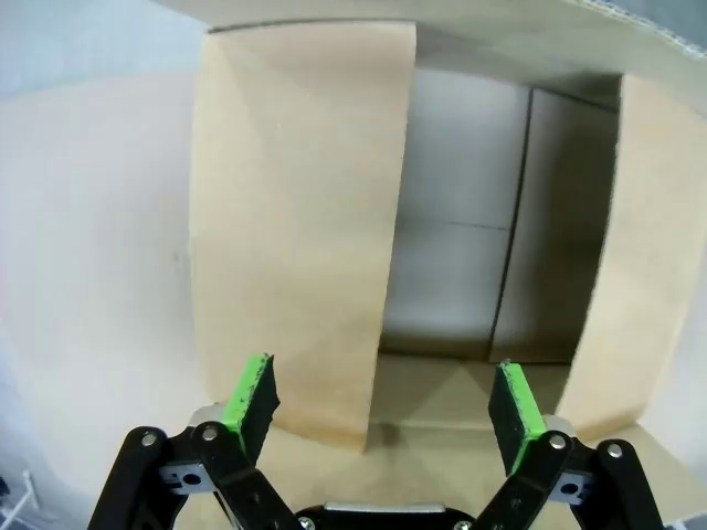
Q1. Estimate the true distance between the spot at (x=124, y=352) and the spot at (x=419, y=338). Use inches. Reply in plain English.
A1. A string stretched from the spot at (x=124, y=352) to the spot at (x=419, y=338) would measure 12.3 inches.

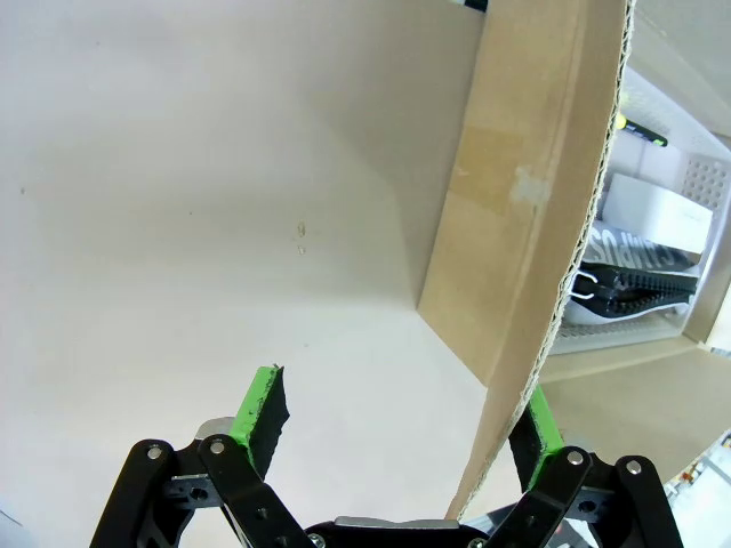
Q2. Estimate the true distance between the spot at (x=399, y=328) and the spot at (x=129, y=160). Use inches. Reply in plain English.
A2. A string stretched from the spot at (x=399, y=328) to the spot at (x=129, y=160) would measure 9.3 inches.

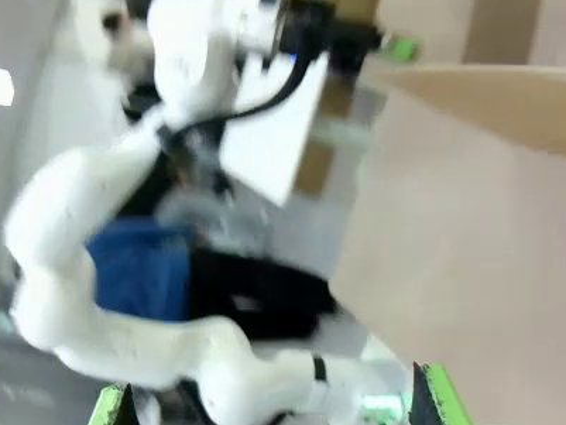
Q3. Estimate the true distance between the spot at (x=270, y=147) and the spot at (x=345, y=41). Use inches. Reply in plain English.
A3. A string stretched from the spot at (x=270, y=147) to the spot at (x=345, y=41) would measure 48.1 inches.

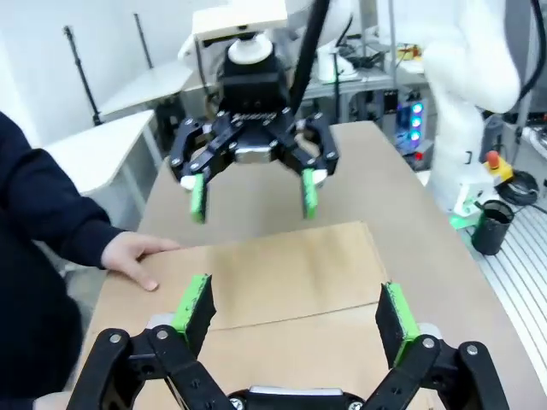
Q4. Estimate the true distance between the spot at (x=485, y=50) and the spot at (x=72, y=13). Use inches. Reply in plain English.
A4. A string stretched from the spot at (x=485, y=50) to the spot at (x=72, y=13) would measure 96.0 inches.

